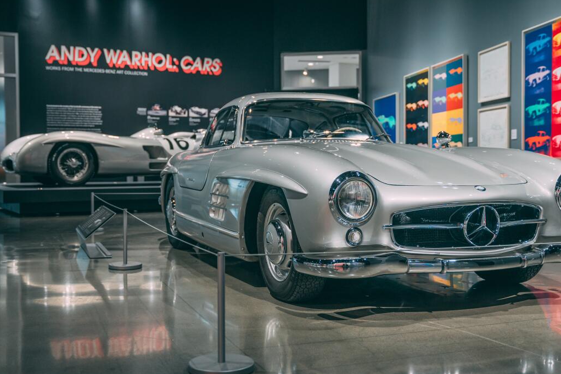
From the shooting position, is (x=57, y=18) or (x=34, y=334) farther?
(x=57, y=18)

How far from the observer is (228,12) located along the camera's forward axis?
1500 cm

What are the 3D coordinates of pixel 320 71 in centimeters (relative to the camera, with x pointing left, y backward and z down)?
(-99, -1496, -284)

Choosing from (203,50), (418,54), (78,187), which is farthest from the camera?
(203,50)

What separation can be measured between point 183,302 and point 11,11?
1187 cm

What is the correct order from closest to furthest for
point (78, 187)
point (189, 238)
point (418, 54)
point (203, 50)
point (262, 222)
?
point (262, 222)
point (189, 238)
point (78, 187)
point (418, 54)
point (203, 50)

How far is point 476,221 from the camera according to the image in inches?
127

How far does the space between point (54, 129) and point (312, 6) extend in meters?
6.65

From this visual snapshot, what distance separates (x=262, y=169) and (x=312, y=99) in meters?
1.23

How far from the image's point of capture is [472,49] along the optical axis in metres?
9.87

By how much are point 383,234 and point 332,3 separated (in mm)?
12578

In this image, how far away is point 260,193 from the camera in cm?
380

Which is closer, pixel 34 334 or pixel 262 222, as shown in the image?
pixel 34 334

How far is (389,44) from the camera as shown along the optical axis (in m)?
13.4

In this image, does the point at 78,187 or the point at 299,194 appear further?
the point at 78,187

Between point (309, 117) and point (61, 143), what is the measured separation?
577cm

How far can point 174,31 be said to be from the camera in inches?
573

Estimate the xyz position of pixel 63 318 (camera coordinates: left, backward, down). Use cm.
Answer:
(114, -326, 69)

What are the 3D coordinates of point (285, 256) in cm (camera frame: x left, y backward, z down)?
(-3, -345, 39)

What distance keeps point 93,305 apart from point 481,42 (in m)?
7.97

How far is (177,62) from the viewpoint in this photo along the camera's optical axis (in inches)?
575

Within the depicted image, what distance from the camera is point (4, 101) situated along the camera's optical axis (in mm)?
13757

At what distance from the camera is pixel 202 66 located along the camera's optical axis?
1483 cm
